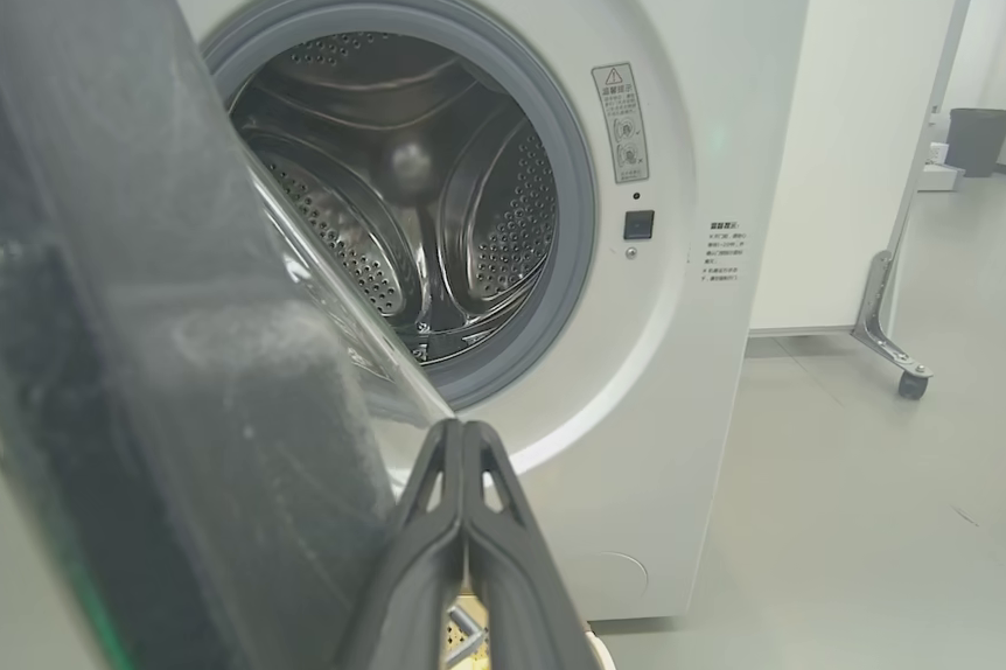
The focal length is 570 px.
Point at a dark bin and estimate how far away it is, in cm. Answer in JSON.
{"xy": [978, 137], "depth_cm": 253.3}
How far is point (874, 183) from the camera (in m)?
1.025
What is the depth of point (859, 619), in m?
0.658
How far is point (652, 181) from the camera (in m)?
0.426
